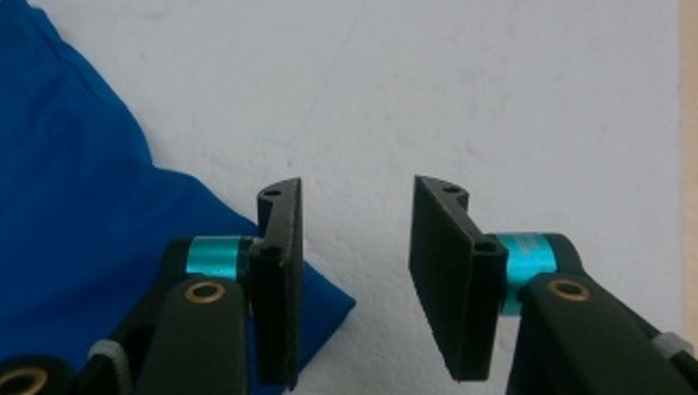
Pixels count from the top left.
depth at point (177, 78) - 18.5 cm
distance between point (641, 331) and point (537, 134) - 11.2 cm
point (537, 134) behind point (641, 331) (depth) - 10.1 cm
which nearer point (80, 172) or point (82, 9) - Point (80, 172)
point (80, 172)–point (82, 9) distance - 11.0 cm
